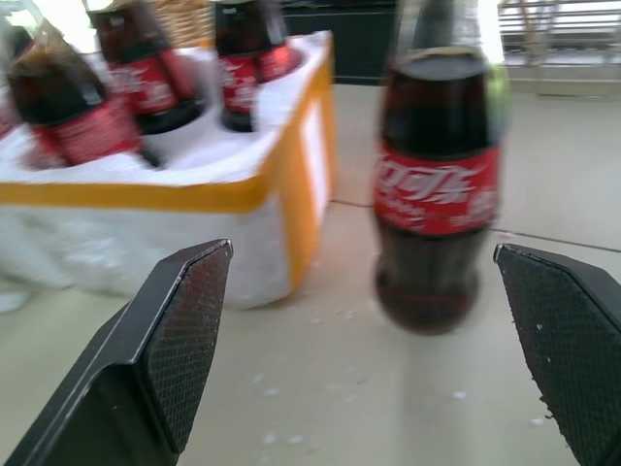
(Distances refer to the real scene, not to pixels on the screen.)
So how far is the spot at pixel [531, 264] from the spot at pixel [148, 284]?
Roughly 81 millimeters in a straight line.
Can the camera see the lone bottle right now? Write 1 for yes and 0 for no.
1
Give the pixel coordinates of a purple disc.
No purple disc in view, so I can't say.
